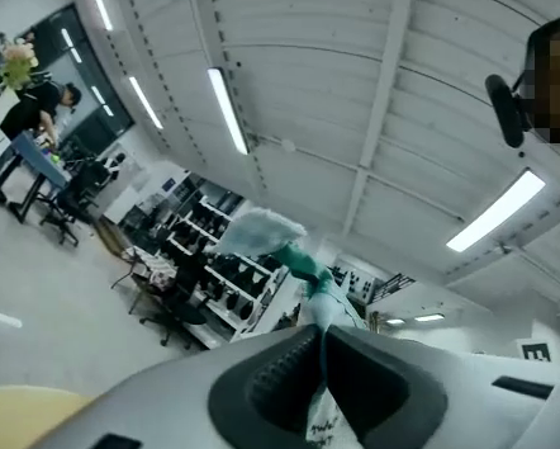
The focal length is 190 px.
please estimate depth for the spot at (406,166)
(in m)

1.737m

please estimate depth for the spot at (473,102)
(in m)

0.864m

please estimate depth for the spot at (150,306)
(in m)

2.518m

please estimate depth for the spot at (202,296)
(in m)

2.680m

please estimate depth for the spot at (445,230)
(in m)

1.951m

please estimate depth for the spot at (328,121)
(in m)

1.945m

